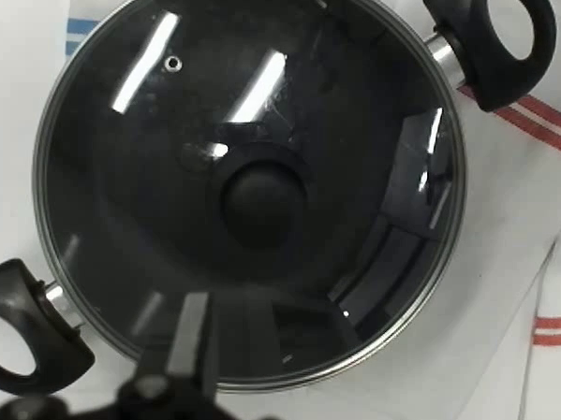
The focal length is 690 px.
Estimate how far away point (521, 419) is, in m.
0.59
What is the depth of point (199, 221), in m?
0.41
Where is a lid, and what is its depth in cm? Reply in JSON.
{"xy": [249, 152], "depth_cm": 36.4}
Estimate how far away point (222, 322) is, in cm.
41.4
